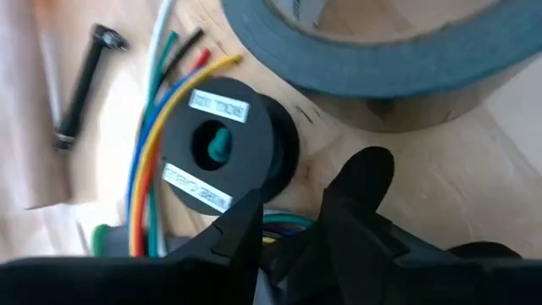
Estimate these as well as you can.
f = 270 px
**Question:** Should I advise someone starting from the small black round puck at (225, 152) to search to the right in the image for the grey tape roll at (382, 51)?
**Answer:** yes

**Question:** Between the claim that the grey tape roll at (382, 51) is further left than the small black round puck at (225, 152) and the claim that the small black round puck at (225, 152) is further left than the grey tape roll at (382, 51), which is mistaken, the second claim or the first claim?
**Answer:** the first claim

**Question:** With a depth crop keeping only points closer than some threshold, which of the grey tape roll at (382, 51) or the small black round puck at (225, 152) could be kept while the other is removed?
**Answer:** the grey tape roll

